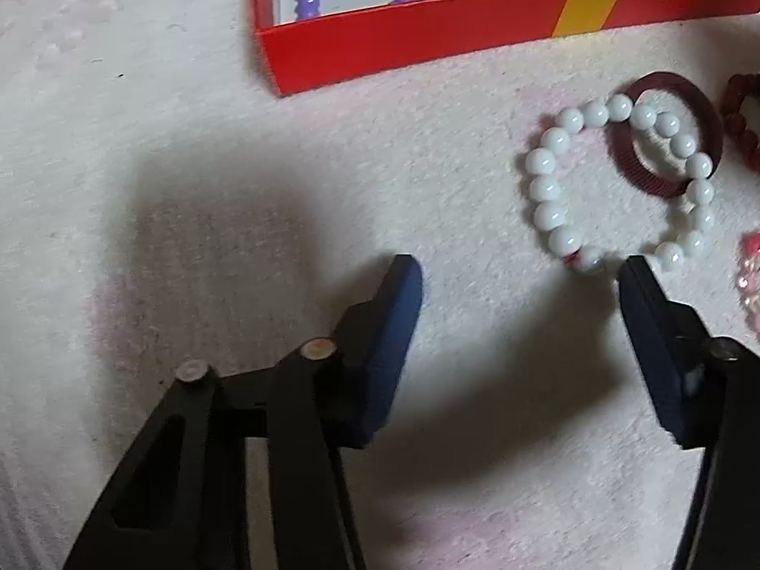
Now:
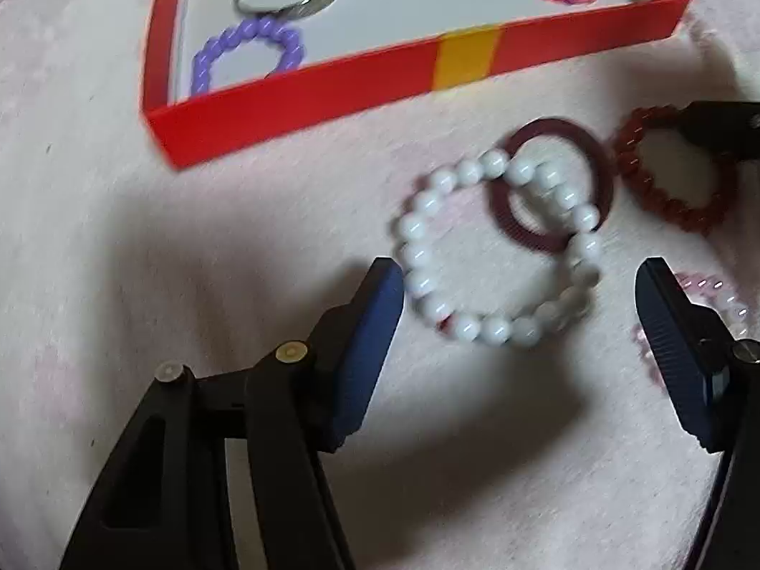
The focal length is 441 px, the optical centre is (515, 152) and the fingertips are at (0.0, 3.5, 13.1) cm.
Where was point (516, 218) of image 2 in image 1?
[640, 160]
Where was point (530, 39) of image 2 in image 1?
out of view
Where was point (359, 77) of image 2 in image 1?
[483, 15]
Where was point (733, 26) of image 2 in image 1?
out of view
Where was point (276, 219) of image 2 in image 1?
[396, 148]
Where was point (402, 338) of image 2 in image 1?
[529, 271]
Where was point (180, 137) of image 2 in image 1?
[288, 60]
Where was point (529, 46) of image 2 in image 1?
[641, 4]
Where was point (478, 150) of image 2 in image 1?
[599, 96]
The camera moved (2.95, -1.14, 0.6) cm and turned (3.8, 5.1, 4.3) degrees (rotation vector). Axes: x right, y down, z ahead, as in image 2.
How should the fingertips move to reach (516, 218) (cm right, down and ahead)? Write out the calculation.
Same point in image 1: (640, 160)
Lens distortion: small
Corrected for the turn = (640, 160) rotated by (-3.8, -5.1, -4.3) degrees = (600, 181)
Parallax in x = 600 − 516 = 84 px
Pixels from centre = 600 − 515 = 85 px
Depth = (focal length × move right − pixels from centre × move ahead) ÷ parallax = (441 × 2.95 − 85 × 0.6) ÷ 84 = (1300.95 − 51) ÷ 84 = 1249.95 ÷ 84 = 14.9 cm
Right of the camera = (x − centre x) × depth ÷ focal length = (516 − 515) × 14.9 ÷ 441 = 0.0 cm
Down from the camera = (y − centre y) × depth ÷ focal length = (218 − 152) × 14.9 ÷ 441 = 2.2 cm
Offset = (right, down, depth) − fingertips = (0.0, 2.2, 14.9) − (0.0, 3.5, 13.1) = (0.0, -1.3, 1.8) cm
Between the fingers? no
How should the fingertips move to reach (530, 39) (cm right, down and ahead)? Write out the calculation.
Same point in image 1: out of view, so can't triangulate
Depth ≈ 18.1 cm
Right of the camera = (x − centre x) × depth ÷ focal length = (530 − 515) × 18.1 ÷ 441 = 0.6 cm
Down from the camera = (y − centre y) × depth ÷ focal length = (39 − 152) × 18.1 ÷ 441 = -4.6 cm
Offset = (right, down, depth) − fingertips = (0.6, -4.6, 18.1) − (0.0, 3.5, 13.1) = (0.6, -8.1, 5.0) cm
Between the fingers? no
